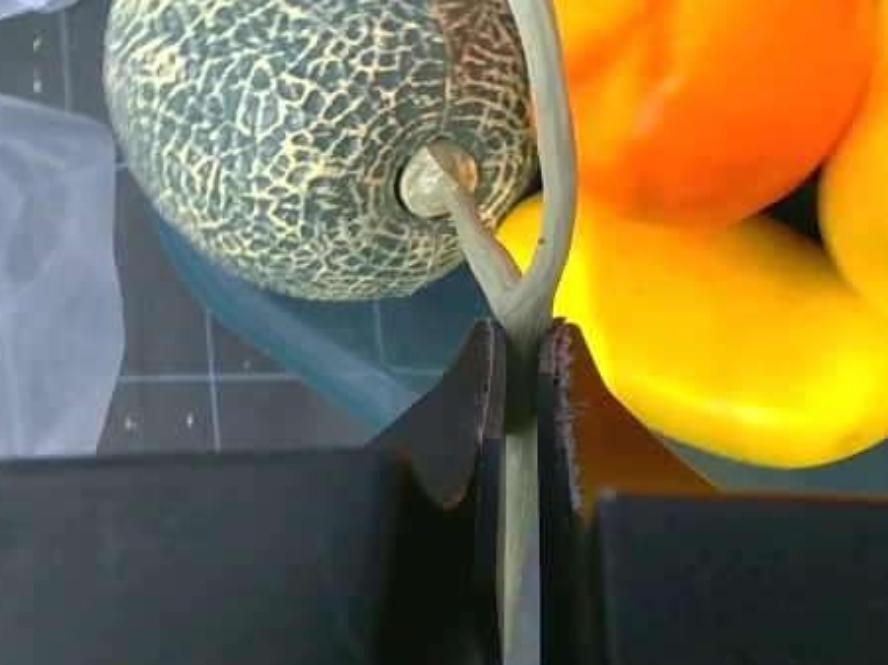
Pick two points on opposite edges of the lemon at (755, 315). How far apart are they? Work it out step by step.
Actual span ≈ 5.6 cm
Opposite edges: (721, 454), (778, 225)
Span in pixels = √((778 - 721)² + (454 - 225)²) = 236 px
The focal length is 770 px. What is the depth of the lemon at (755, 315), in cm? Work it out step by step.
Depth = focal length · actual span / span in pixels = 770 · 5.6 / 236 = 18.3 cm
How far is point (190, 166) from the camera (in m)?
0.174
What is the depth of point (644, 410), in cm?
18.8
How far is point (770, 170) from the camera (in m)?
0.154
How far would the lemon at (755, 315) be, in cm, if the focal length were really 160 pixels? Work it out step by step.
Depth = focal length · actual span / span in pixels = 160 · 5.6 / 236 = 3.8 cm
